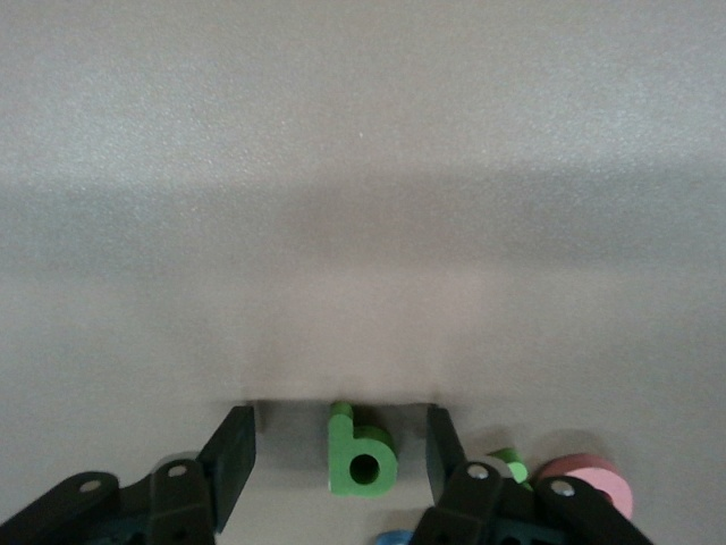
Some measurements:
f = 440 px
From the camera, how far is the spot at pixel (x=343, y=68)?
132 mm
What's the distance to the spot at pixel (x=247, y=32) from the camera position?
130 mm
Between the spot at pixel (x=343, y=68) and the spot at pixel (x=266, y=467), what's the distance?
139 mm
ok so the spot at pixel (x=266, y=467) and the spot at pixel (x=432, y=168), which one is further away from the camera in this shot
the spot at pixel (x=266, y=467)
